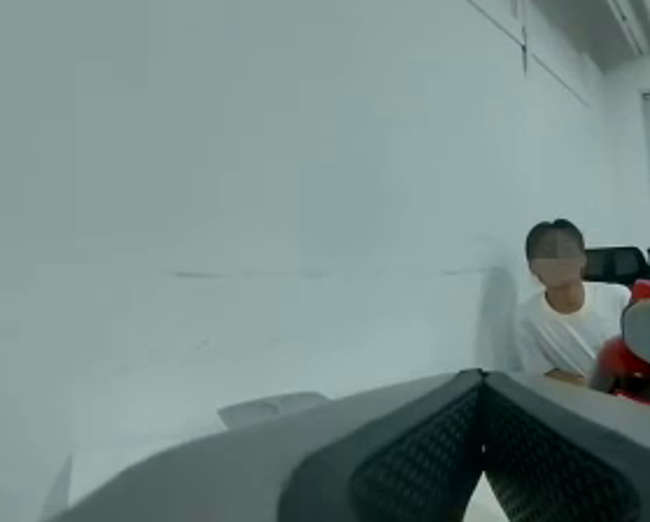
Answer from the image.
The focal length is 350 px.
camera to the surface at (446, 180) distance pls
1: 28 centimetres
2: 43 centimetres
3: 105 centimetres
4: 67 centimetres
3
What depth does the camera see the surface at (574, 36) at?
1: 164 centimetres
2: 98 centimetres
1
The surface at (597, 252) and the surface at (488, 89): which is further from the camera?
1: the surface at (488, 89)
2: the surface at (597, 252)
2
